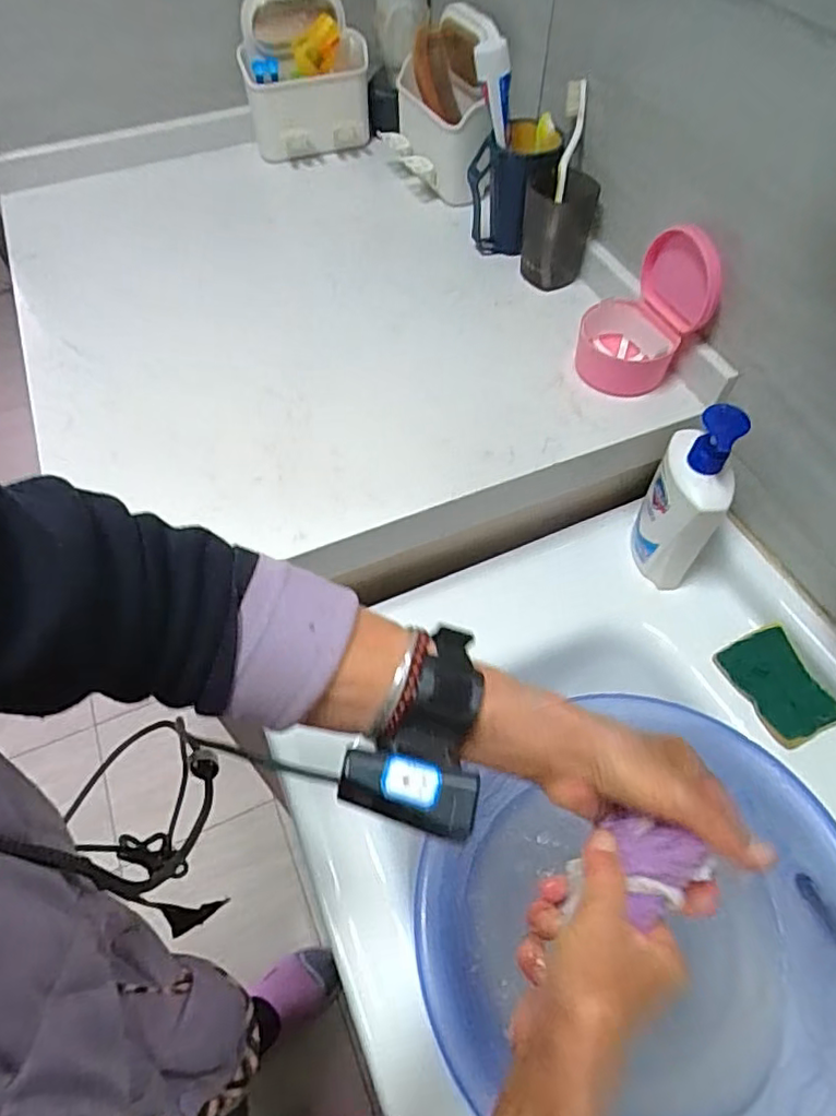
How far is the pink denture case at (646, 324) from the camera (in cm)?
59.3
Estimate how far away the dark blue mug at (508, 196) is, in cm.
71.0
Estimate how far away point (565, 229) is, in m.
0.655
